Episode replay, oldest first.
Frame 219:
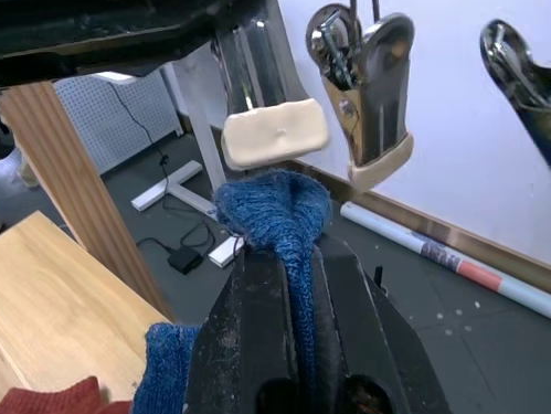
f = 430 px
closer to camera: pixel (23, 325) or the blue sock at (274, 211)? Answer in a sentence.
The nearer to the camera, of pixel (23, 325) and the blue sock at (274, 211), is the blue sock at (274, 211).
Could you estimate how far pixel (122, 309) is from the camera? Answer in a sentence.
Pixel (122, 309) sits 34.1 cm from the camera.
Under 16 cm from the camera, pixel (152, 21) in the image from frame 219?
yep
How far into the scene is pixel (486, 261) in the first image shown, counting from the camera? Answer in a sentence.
From the look of it, pixel (486, 261) in the first image shown is 117.1 cm from the camera.
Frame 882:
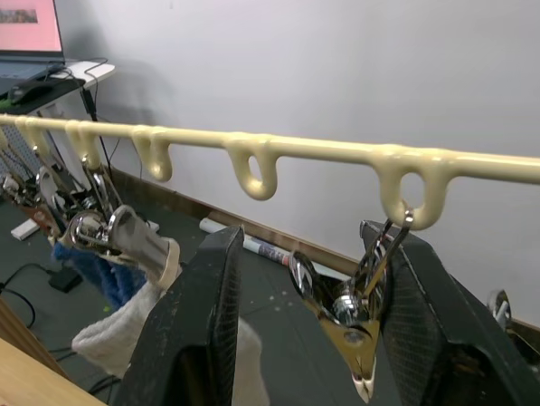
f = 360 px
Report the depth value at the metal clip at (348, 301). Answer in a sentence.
The camera is separated from the metal clip at (348, 301) by 8.9 cm.
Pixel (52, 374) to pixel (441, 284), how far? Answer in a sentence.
Pixel (52, 374) and pixel (441, 284) sit about 35.4 cm from each other.
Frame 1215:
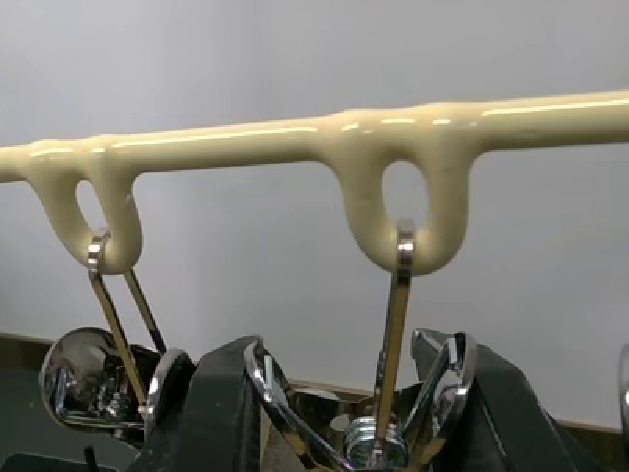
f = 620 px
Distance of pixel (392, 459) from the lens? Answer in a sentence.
Relative to the camera, pixel (392, 459) sits at a depth of 8.3 cm.
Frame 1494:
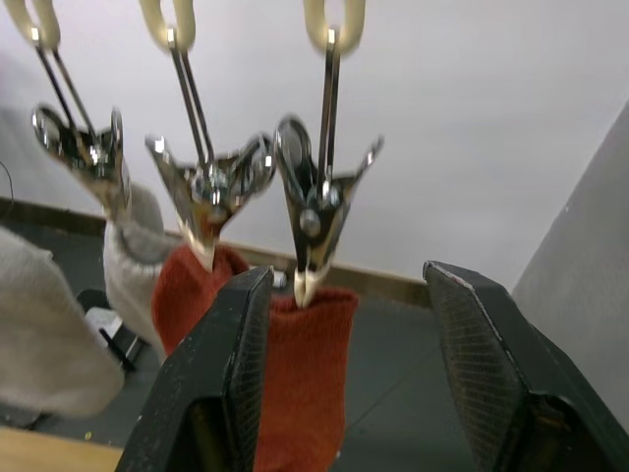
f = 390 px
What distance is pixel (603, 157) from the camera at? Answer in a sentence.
The z-distance from the camera to pixel (603, 157) is 70.6 cm.
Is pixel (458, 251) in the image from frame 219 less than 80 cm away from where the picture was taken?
nope
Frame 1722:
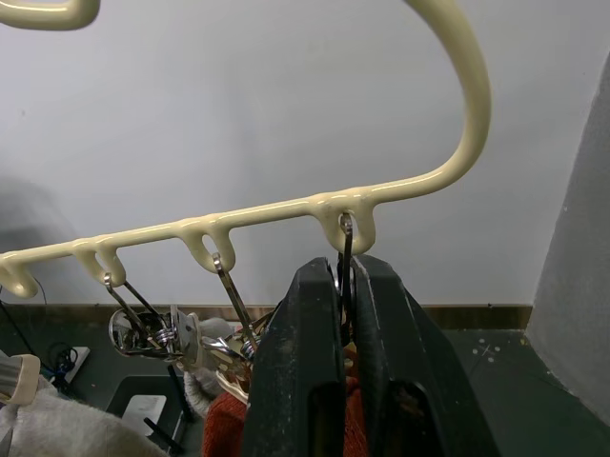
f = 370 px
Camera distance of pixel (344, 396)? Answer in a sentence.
From the look of it, pixel (344, 396) is 6.2 cm from the camera.
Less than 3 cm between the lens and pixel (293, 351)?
nope
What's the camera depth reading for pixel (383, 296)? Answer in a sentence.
Pixel (383, 296) lies at roughly 7.5 cm from the camera.
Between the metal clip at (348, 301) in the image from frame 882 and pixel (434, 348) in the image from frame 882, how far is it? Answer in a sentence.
The actual distance between pixel (434, 348) in the image from frame 882 and the metal clip at (348, 301) in the image from frame 882 is close to 2.8 cm.
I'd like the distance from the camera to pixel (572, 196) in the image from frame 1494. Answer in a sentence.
From the look of it, pixel (572, 196) in the image from frame 1494 is 79.2 cm from the camera.
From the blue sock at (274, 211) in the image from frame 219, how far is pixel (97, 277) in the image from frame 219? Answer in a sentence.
Between the blue sock at (274, 211) in the image from frame 219 and pixel (97, 277) in the image from frame 219, the distance is 33.0 cm.
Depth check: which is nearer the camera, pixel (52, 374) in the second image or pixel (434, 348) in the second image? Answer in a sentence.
Pixel (52, 374) in the second image and pixel (434, 348) in the second image differ in depth, and the closer of them is pixel (434, 348) in the second image.
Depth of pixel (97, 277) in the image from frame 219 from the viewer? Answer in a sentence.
The z-distance from the camera to pixel (97, 277) in the image from frame 219 is 37.5 cm.
